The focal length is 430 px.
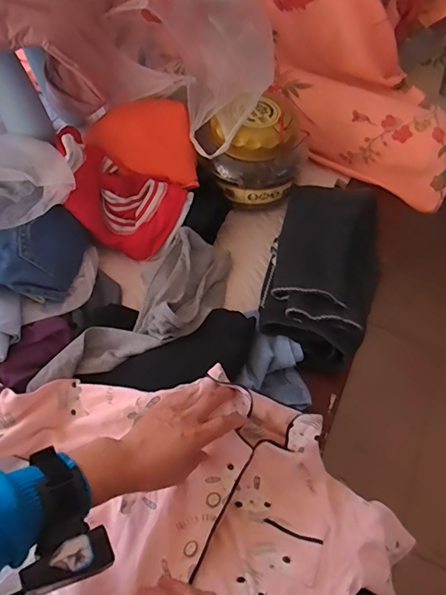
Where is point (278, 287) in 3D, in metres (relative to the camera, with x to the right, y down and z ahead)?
(0.081, -0.015, 0.634)

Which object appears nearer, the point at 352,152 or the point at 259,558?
the point at 259,558

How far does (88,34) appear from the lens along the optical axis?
63.4 centimetres

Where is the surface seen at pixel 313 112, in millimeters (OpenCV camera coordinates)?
(171, -347, 814)

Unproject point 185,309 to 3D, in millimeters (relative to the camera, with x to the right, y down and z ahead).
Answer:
(-55, 17, 634)

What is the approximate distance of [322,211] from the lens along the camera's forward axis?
2.213 feet

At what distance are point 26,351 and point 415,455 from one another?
42.36 inches

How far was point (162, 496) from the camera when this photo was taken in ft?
1.611

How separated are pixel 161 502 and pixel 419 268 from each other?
4.287 ft

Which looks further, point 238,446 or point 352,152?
point 352,152

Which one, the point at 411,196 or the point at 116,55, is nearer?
the point at 116,55

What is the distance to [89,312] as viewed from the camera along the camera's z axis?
645 mm

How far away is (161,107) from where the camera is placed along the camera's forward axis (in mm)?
717

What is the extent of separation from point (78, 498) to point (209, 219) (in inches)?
18.34

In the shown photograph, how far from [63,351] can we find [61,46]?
416 millimetres

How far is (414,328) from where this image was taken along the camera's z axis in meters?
1.384

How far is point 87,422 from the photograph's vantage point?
1.782 feet

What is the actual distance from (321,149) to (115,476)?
26.79 inches

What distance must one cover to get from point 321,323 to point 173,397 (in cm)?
23.5

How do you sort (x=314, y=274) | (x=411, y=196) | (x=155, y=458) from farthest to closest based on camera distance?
(x=411, y=196) > (x=314, y=274) > (x=155, y=458)

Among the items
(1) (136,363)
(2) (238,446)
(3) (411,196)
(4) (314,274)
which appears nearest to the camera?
(2) (238,446)

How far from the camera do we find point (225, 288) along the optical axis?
2.294ft

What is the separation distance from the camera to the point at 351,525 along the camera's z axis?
48.2cm
